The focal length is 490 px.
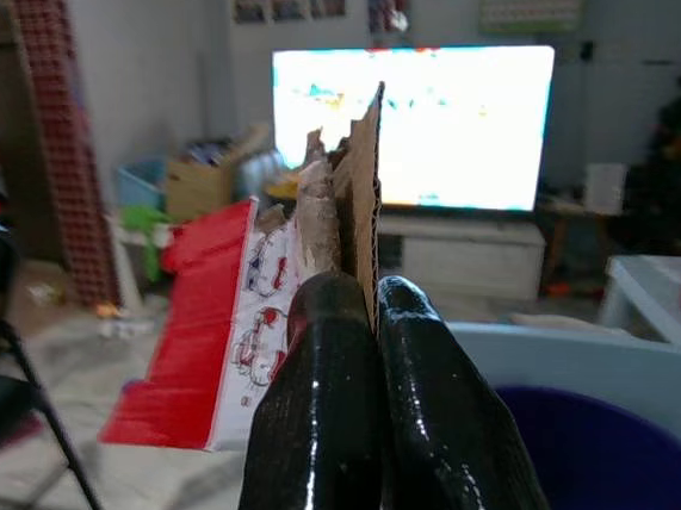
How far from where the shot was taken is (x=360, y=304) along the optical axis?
0.08 metres

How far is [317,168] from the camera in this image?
138 mm

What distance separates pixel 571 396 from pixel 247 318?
489 millimetres

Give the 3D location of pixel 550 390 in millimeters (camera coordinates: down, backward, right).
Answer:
(151, -542, 233)

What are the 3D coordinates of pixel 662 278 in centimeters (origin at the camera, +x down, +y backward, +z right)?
(5.3, -112.7, 74.2)

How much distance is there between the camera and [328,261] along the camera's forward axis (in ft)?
0.40

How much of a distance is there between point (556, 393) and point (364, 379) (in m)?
0.55

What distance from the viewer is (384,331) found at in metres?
0.07

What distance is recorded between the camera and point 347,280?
8.9 cm

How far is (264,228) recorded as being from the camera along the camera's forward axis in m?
0.18

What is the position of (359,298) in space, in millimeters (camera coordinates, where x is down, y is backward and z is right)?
(7, -84, 3)

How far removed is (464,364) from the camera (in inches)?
2.71

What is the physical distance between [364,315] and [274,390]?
21mm

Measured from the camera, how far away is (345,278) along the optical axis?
9.0cm

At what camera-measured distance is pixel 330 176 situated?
13.9 cm
